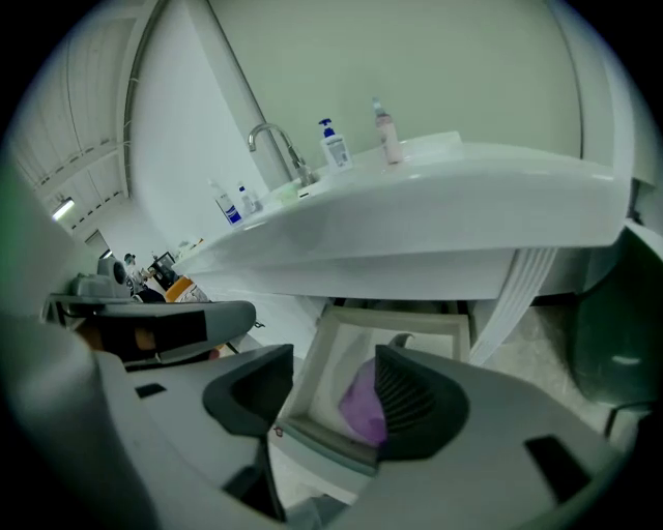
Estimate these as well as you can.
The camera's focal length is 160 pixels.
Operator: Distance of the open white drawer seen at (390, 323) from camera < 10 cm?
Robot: No.
